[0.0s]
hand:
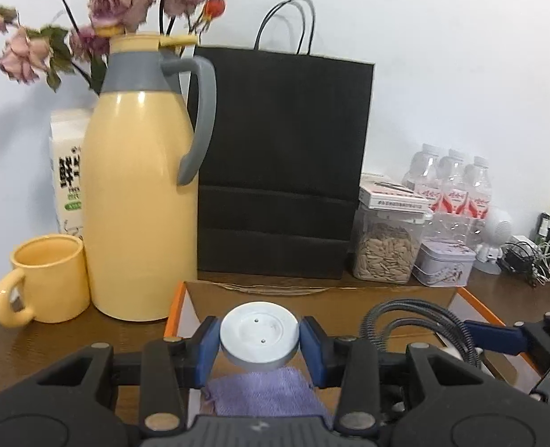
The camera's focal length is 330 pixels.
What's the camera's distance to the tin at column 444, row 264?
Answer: approx. 50.4 cm
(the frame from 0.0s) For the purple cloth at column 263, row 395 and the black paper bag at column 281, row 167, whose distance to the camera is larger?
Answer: the black paper bag
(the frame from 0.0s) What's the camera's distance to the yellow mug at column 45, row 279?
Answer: approx. 29.5 cm
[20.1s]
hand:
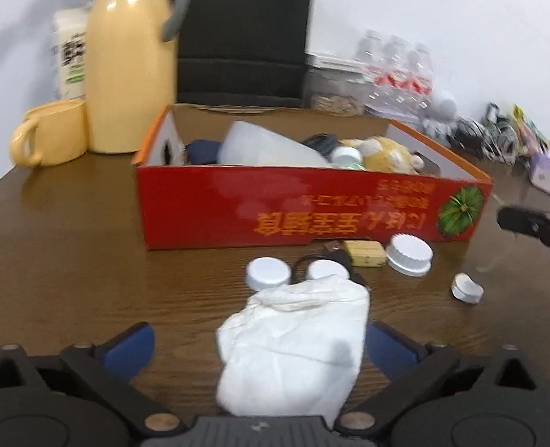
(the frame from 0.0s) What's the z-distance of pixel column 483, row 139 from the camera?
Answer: approx. 58.2 cm
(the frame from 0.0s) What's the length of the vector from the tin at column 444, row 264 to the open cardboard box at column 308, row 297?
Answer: approx. 29.8 cm
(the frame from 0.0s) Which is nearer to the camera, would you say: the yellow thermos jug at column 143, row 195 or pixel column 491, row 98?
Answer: the yellow thermos jug at column 143, row 195
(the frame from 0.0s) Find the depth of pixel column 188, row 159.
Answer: approx. 30.7 cm
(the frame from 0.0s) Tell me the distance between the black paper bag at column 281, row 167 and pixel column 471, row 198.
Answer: approx. 38.7 cm
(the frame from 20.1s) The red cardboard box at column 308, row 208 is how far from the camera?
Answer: approx. 25.2 cm
